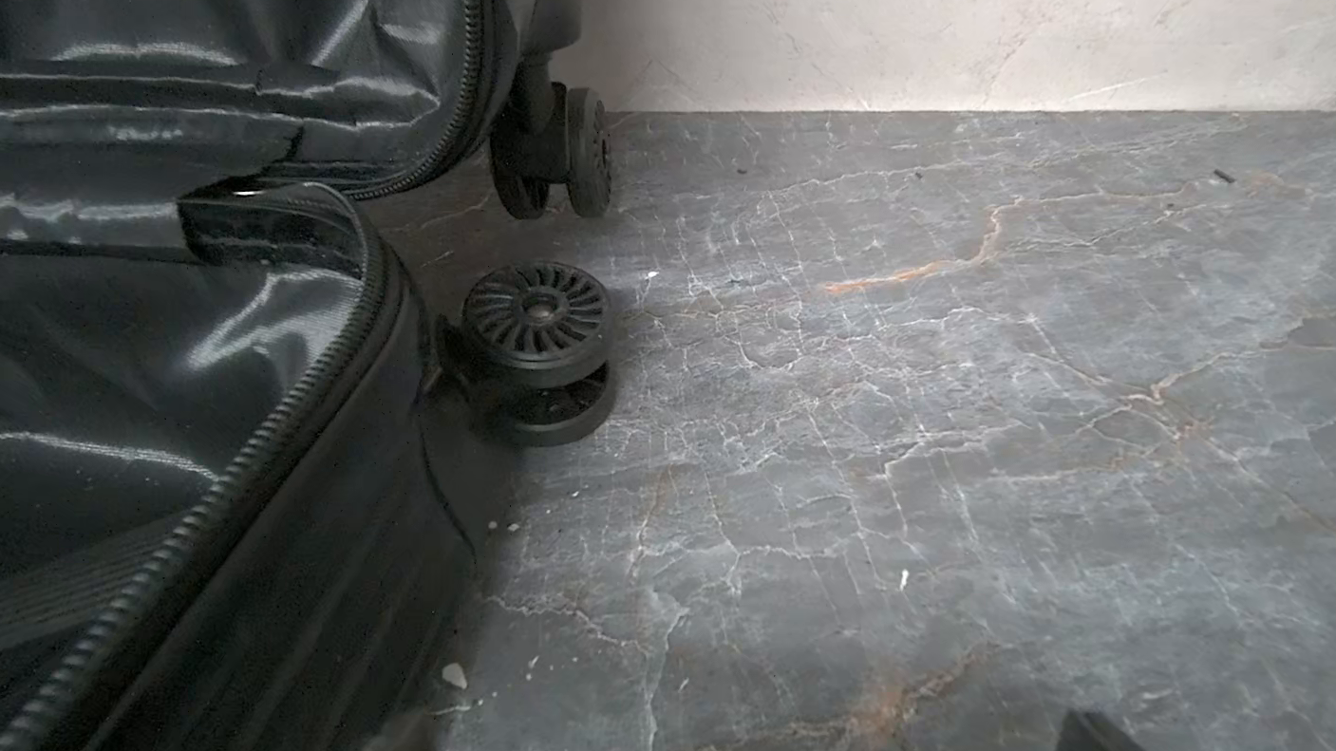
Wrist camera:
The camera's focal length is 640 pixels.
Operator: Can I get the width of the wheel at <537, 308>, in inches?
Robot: 1.9 inches.
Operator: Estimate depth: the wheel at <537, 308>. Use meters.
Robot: 0.227 meters.
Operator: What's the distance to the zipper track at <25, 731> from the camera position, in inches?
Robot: 3.1 inches.
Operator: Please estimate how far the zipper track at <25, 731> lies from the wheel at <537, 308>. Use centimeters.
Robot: 16.1 centimeters.
